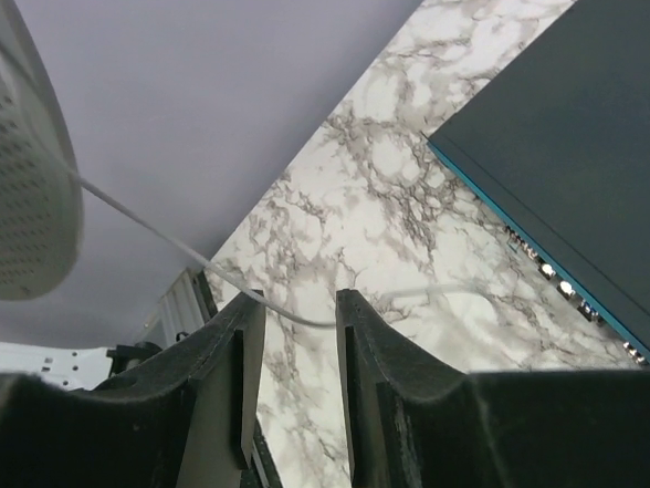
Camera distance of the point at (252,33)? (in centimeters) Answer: 66.9 cm.
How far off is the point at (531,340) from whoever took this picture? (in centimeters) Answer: 36.4 cm.
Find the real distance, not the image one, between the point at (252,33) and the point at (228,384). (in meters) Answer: 0.688 m.
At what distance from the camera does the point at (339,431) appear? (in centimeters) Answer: 45.0 cm.
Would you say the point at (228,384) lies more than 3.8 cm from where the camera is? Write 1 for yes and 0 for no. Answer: 1
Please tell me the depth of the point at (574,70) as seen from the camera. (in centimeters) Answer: 40.1 cm.
